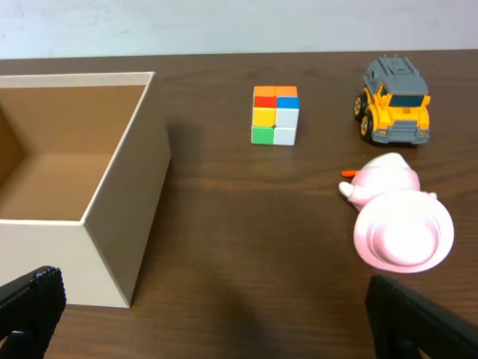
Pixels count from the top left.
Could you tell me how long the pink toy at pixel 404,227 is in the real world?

around 93 mm

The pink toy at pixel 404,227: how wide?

65 mm or so.

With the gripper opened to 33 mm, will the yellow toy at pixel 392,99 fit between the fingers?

no

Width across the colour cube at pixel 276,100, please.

It measures about 48 mm.

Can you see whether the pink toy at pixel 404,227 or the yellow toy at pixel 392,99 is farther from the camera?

The yellow toy, I'd say.

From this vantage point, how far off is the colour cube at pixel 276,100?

The depth is 353 mm.

